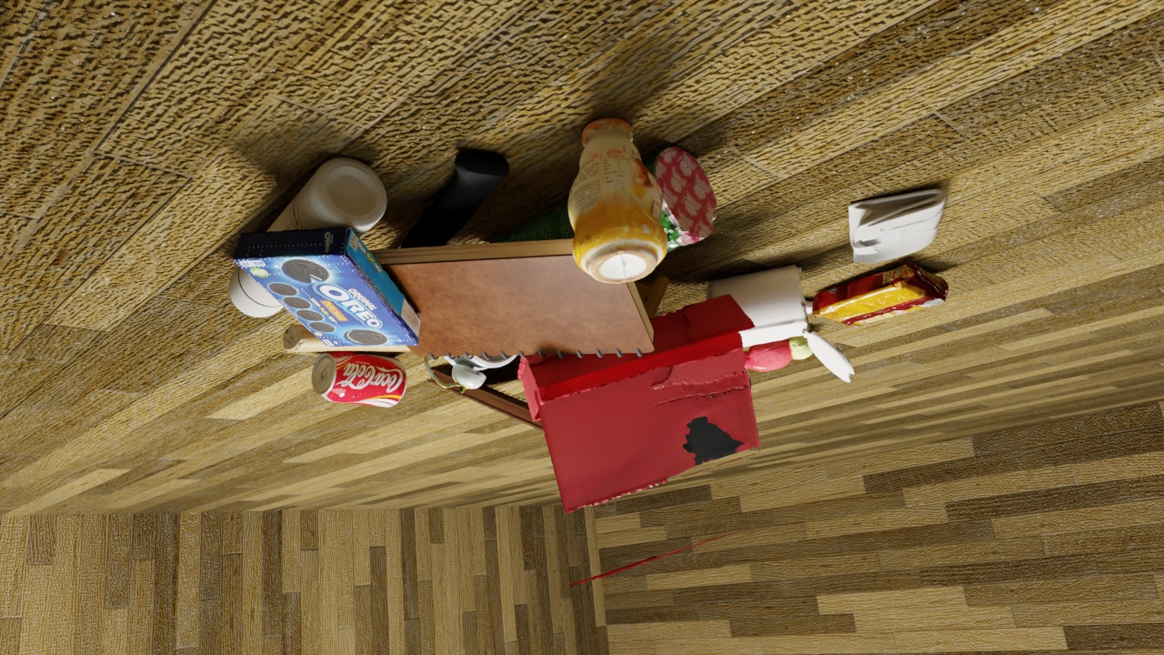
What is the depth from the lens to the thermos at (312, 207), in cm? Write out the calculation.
Edges: (236, 308), (374, 171)
True size across the line of sight ≈ 15.3 cm
Size in the image = √((374 - 236)² + (308 - 171)²) = 194 px
Focal length ≈ 830 px
Distance from the camera = focal length × true size / size in the image = 830 × 15.3 / 194 = 65.5 cm
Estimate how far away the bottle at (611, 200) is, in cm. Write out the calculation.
Edges: (603, 118), (622, 283)
True size across the line of sight ≈ 11.1 cm
Size in the image = √((622 - 603)² + (283 - 118)²) = 166 px
Distance from the camera = focal length × true size / size in the image = 830 × 11.1 / 166 = 55.5 cm
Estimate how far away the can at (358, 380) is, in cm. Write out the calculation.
Edges: (311, 374), (406, 383)
True size across the line of sight ≈ 11.8 cm
Size in the image = √((406 - 311)² + (383 - 374)²) = 95 px
Distance from the camera = focal length × true size / size in the image = 830 × 11.8 / 95 = 103.1 cm
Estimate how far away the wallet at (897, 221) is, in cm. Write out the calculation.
Edges: (848, 228), (942, 212)
True size across the line of sight ≈ 8.9 cm
Size in the image = √((942 - 848)² + (228 - 212)²) = 95 px
Distance from the camera = focal length × true size / size in the image = 830 × 8.9 / 95 = 77.8 cm
